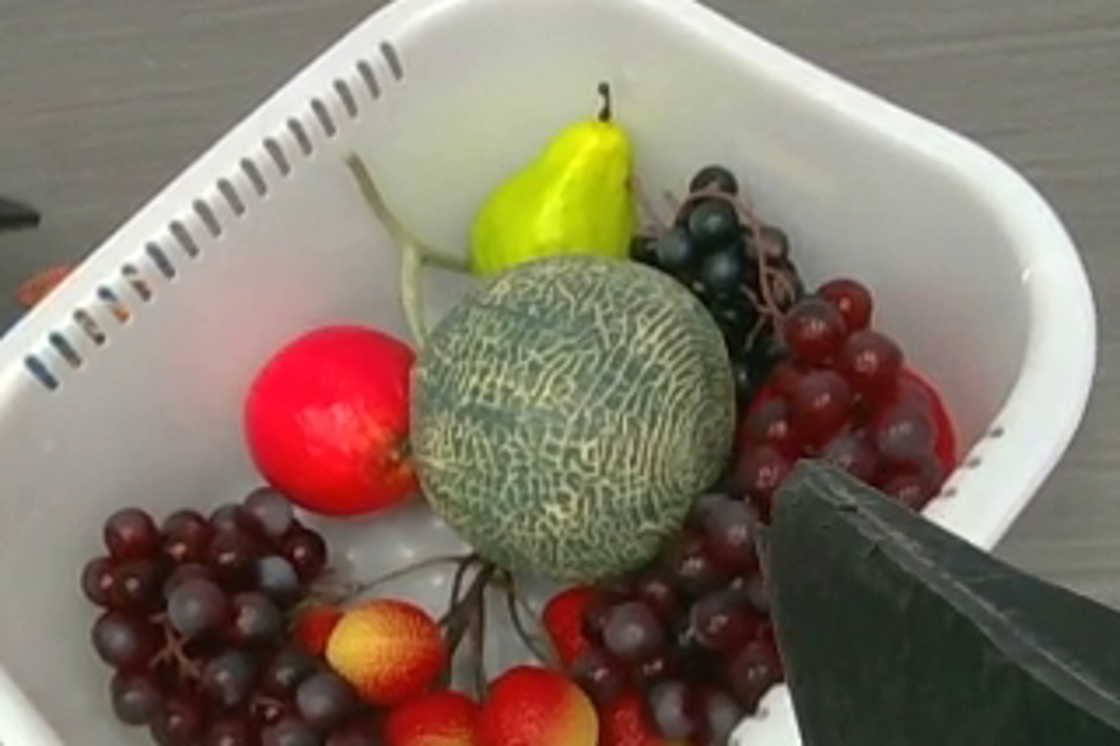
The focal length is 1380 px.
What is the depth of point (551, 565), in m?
0.475
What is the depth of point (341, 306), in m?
0.569
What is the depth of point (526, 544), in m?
0.468
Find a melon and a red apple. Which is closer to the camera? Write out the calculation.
Melon: at (572, 387), depth ≈ 45.3 cm
Red apple: at (330, 397), depth ≈ 52.6 cm
Compare the depths: 45.3 < 52.6
Closer: melon
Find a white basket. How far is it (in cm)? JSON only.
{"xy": [106, 404], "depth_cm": 51.2}
